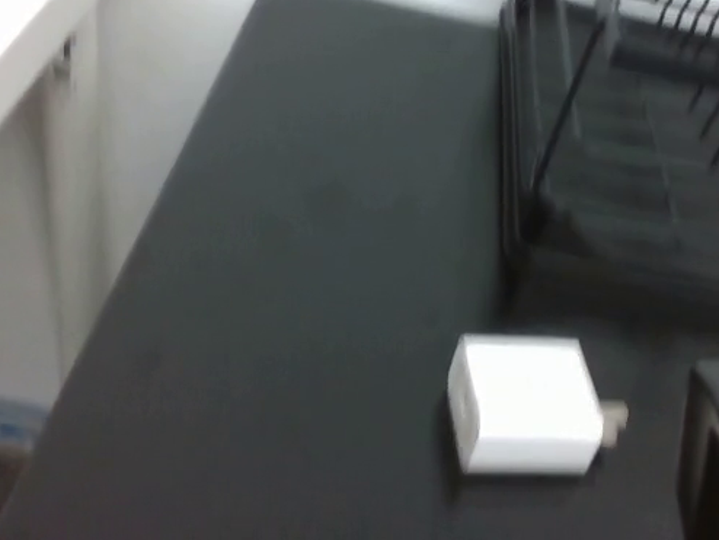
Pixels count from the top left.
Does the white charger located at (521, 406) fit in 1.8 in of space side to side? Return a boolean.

false

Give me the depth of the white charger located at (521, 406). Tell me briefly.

From the lens, the white charger located at (521, 406) is about 0.35 m away.

